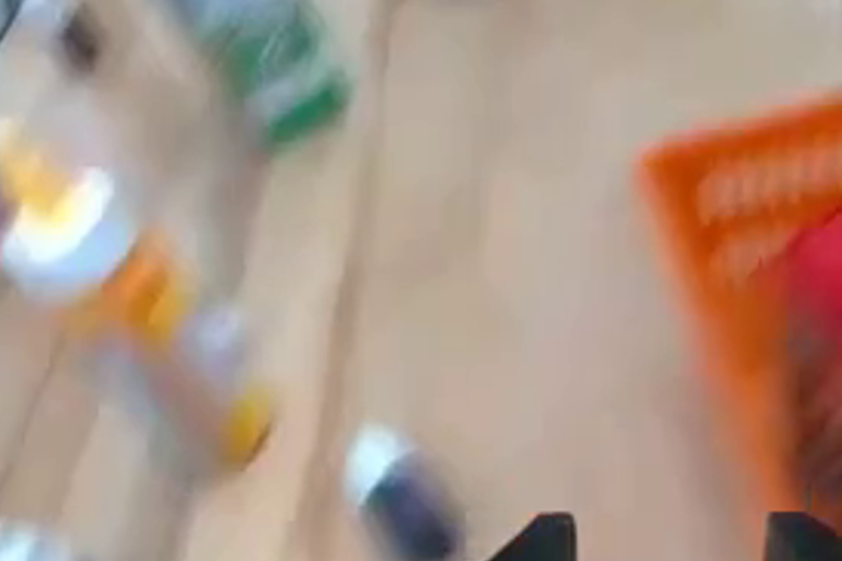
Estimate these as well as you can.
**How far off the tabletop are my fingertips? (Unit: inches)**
~5.5 inches

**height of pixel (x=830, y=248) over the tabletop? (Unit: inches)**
~3.3 inches

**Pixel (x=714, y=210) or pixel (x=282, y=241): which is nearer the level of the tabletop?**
Pixel (x=282, y=241)

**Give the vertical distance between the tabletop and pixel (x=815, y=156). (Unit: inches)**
~1.7 inches

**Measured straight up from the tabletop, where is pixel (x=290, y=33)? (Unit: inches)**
~1.7 inches

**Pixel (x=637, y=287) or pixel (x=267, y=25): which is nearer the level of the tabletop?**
Pixel (x=637, y=287)

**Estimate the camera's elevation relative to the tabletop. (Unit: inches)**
~9.3 inches

